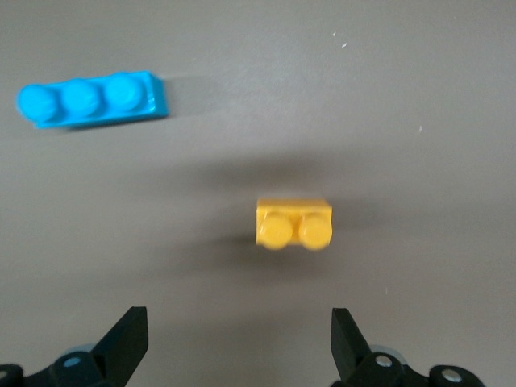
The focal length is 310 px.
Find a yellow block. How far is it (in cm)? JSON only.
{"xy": [293, 222], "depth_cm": 25.5}
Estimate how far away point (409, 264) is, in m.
0.308
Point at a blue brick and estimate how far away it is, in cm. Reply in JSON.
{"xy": [89, 97], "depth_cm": 22.4}
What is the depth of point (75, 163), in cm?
28.4
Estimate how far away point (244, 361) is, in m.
0.329
